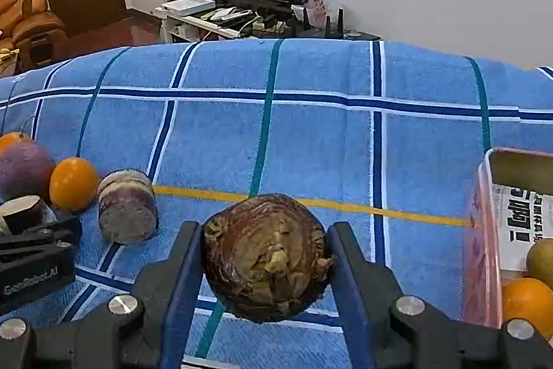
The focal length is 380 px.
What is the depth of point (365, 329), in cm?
7.2
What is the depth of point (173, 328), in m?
0.075
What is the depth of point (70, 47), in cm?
351.7
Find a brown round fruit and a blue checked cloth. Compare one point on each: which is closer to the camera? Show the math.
Brown round fruit: at (266, 259), depth ≈ 10.0 cm
Blue checked cloth: at (328, 122), depth ≈ 26.1 cm
Depths: 10.0 < 26.1
Closer to the camera: brown round fruit
